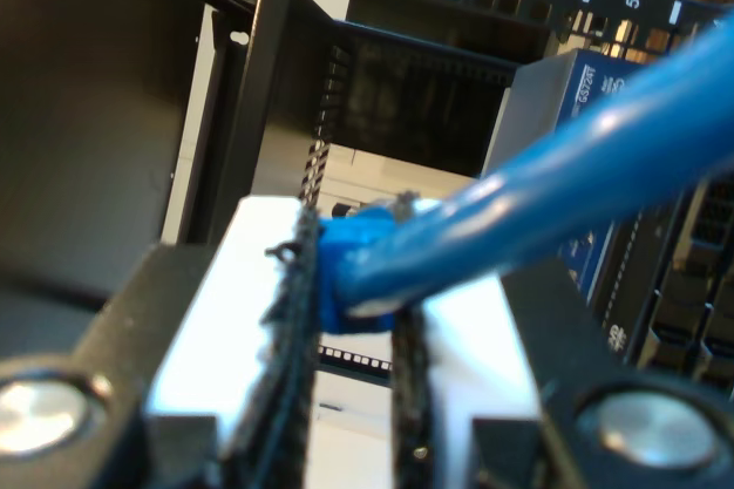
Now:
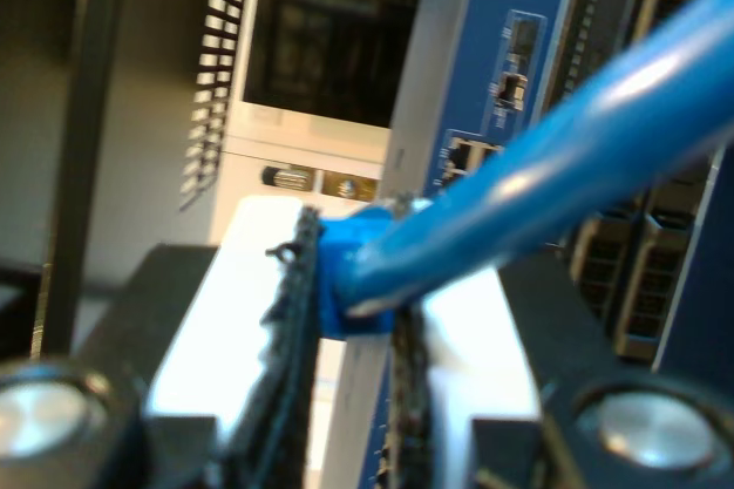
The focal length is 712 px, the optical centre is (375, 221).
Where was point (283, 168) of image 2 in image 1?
[353, 205]
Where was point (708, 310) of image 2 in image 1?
out of view
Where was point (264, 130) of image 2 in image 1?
[337, 167]
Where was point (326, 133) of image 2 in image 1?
[397, 171]
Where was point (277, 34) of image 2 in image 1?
[355, 77]
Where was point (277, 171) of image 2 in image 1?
[347, 206]
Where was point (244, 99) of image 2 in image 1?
hidden
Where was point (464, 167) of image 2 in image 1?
hidden
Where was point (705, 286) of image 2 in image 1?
out of view
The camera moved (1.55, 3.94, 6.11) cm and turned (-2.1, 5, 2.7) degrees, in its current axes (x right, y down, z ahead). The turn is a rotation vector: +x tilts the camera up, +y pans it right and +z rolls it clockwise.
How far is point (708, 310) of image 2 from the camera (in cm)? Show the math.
Match in image 1: out of view, so can't triangulate
Depth ≈ 34.6 cm
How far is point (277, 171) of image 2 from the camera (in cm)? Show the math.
Match in image 1: (347, 206)
Lens distortion: small
With the camera's turn undone = (347, 206) rotated by (2.1, -5, -2.7) degrees = (283, 182)
Shift in y = 182 - 171 = 11 px
Pixels from centre = 182 - 221 = -39 px
Depth = (focal length × move down - pixels from centre × move ahead) / shift = (712 × 3.94 - (-39) × 6.11) / 11 = (2805.28 - (-238.29)) / 11 = 3043.57 / 11 = 276.7 cm
